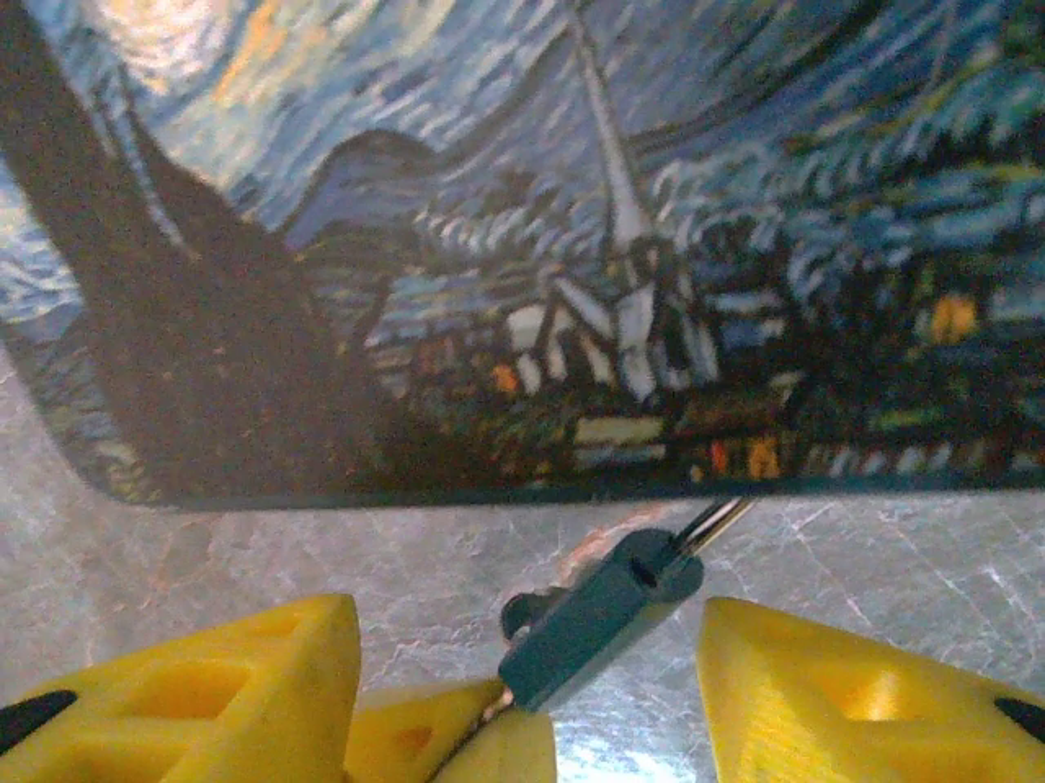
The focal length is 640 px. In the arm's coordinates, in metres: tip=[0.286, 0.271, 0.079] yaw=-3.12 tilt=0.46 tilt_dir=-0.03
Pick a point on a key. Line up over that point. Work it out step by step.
Key: at (502, 703)
Going straight down, the gripper lands at: (531, 626)
Error right in the picture ≈ -0.002 m
Error up in the picture ≈ -0.012 m
Picture right, in the arm's axes = (cos(yaw), sin(yaw)) = (cos(-3.12), sin(-3.12)) = (-1.000, -0.022)
Picture up, in the arm's axes = (-sin(yaw), cos(yaw)) = (0.022, -1.000)
Move = error right × picture right + error up × picture up = -0.002 × (-1.000, -0.022) + (-0.012) × (0.022, -1.000) = (0.002, 0.012) m
Target = tip + move = (0.286, 0.271) + (0.002, 0.012) = (0.288, 0.283) m
Length of the move = √(0.002² + 0.012²) = 0.012 m
Already lined up (within 0.02 m)? 0.012 < 0.02, so yes
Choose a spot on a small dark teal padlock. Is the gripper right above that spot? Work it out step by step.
Small dark teal padlock: at (603, 617)
Going straight down, the gripper lands at: (531, 626)
Error right in the picture ≈ 0.011 m
Error up in the picture ≈ 0.010 m
Picture right, in the arm's axes = (cos(yaw), sin(yaw)) = (cos(-3.12), sin(-3.12)) = (-1.000, -0.022)
Picture up, in the arm's axes = (-sin(yaw), cos(yaw)) = (0.022, -1.000)
Move = error right × picture right + error up × picture up = 0.011 × (-1.000, -0.022) + 0.010 × (0.022, -1.000) = (-0.011, -0.010) m
Target = tip + move = (0.286, 0.271) + (-0.011, -0.010) = (0.275, 0.261) m
Length of the move = √((-0.011)² + (-0.010)²) = 0.015 m
Lined up (within 0.02 m)? 0.015 < 0.02, so yes
